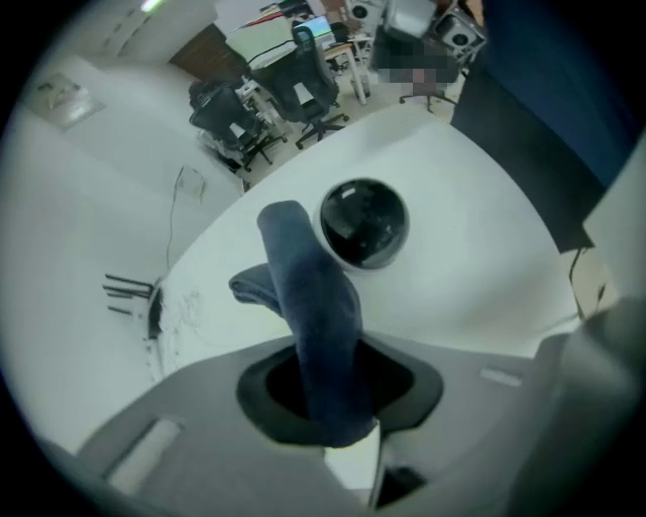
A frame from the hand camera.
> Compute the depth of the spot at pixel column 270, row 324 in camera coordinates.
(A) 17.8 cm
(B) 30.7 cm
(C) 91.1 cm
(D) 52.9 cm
A
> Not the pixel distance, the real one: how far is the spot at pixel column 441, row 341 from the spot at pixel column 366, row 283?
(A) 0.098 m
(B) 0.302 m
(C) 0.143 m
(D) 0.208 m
A
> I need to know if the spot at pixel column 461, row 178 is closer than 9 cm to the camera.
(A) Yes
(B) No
B
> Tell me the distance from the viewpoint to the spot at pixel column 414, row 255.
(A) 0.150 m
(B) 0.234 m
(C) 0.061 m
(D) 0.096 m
A
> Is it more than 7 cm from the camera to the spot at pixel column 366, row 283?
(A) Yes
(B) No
A
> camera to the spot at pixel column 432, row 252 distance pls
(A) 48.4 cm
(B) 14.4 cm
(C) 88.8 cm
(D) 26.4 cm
B
